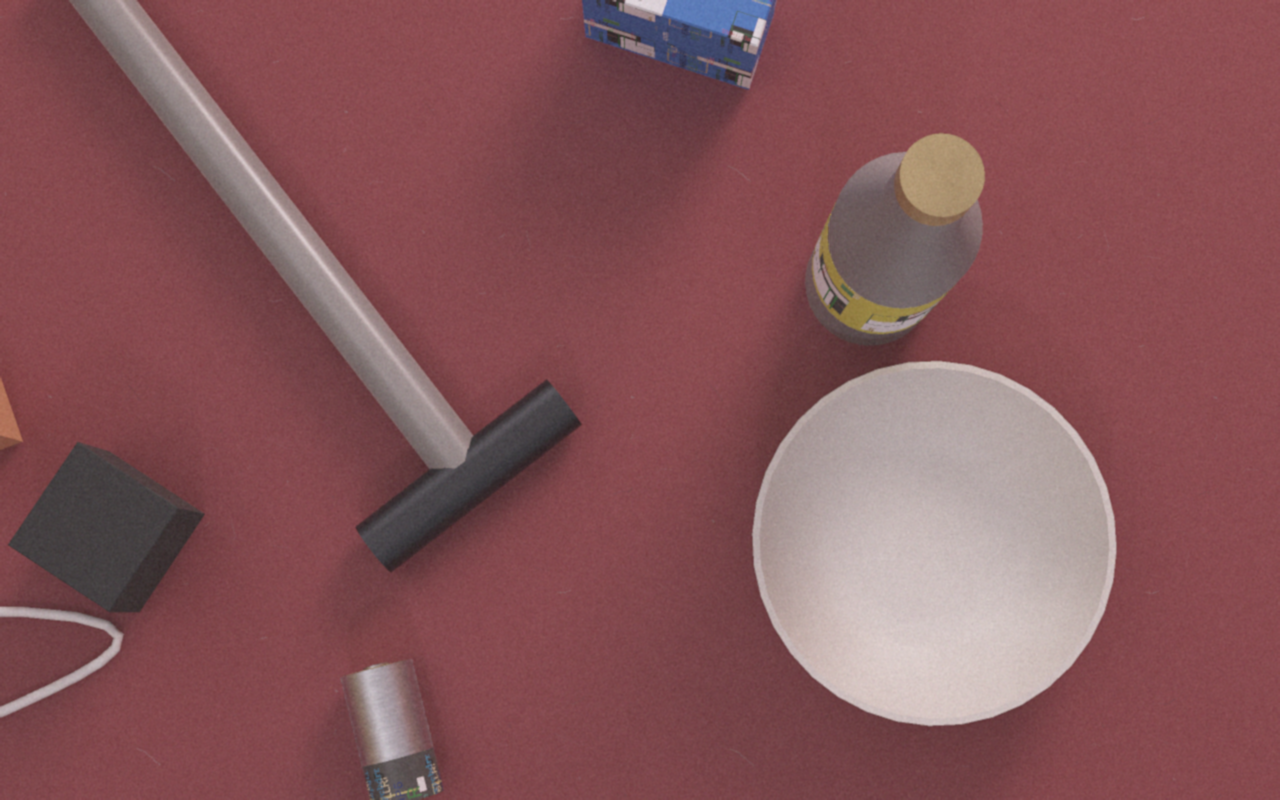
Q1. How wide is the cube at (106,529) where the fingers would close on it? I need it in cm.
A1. Somewhere near 6.7 cm.

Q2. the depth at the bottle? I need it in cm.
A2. 76.3 cm from the camera.

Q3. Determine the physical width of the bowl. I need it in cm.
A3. I'd estimate 16.0 cm.

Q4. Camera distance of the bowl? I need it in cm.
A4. The bowl sits about 92.3 cm away.

